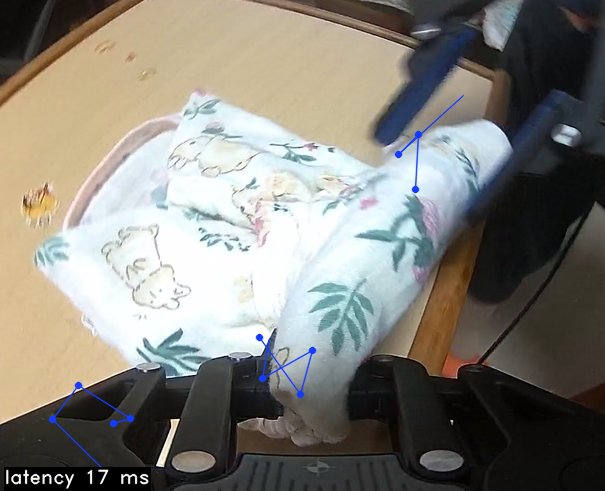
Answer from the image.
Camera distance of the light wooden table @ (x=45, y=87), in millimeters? ~325mm.
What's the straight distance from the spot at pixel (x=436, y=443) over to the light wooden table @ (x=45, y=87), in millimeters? ~415mm.
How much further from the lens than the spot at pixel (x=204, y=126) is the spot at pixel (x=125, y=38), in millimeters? ~102mm.
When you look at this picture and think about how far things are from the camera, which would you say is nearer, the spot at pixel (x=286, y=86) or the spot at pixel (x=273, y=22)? The spot at pixel (x=286, y=86).
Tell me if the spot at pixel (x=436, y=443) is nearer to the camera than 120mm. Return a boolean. True
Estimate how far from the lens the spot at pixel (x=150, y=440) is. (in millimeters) ~79mm.
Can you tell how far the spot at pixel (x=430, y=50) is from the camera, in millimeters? ~170mm.
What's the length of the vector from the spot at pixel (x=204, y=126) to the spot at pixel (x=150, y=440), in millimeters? ~228mm.
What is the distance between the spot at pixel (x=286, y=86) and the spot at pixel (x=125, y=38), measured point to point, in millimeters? ~193mm.
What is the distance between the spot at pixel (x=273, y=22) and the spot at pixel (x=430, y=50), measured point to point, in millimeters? ~284mm.
